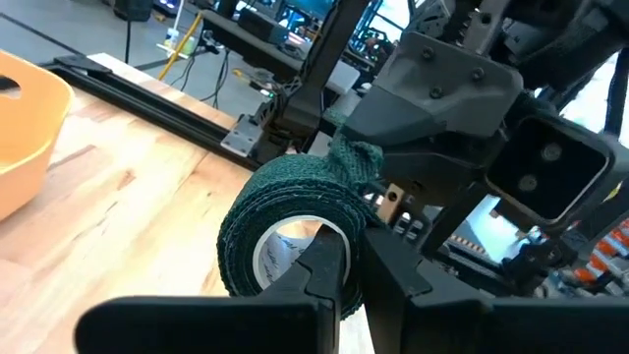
Input: From this vantage point, how far off is the surface at 73,189 (inches)? Format: JSON
Output: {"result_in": 14}
Input: distance from camera to the surface at 15,205 (inches)? Format: JSON
Output: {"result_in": 12}
Input: What's the depth to the surface at 426,49 (inches)? Format: JSON
Output: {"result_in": 6}
Input: Depth to the surface at 19,155, please. [inches] Format: JSON
Output: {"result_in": 13}
Input: Camera-wise, the surface at 435,62 or the surface at 239,255, which is closer? Format: JSON
Output: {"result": "surface at 239,255"}
Input: Report the point-to-point distance between the surface at 239,255 and the surface at 426,49. [inches] Format: JSON
Output: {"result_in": 5}
Input: Give me the depth of the surface at 488,94. [inches] Format: JSON
Output: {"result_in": 5}
